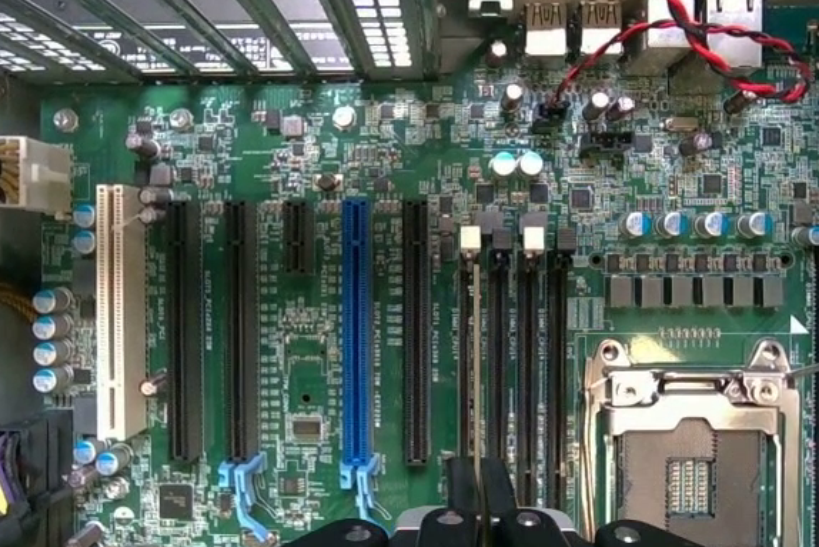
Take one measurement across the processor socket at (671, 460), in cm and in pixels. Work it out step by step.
Actual size ≈ 7.3 cm
Opposite edges: (591, 460), (799, 460)
Size in the image = 799 - 591 = 208 px
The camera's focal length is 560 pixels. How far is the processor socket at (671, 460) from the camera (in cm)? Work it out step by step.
Depth = focal length · actual size / size in the image = 560 · 7.3 / 208 = 19.7 cm
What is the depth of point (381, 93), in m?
0.199
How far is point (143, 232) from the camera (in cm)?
19.7
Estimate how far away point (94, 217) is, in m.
0.193
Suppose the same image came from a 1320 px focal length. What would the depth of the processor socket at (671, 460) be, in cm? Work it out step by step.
Depth = focal length · actual size / size in the image = 1320 · 7.3 / 208 = 46.3 cm
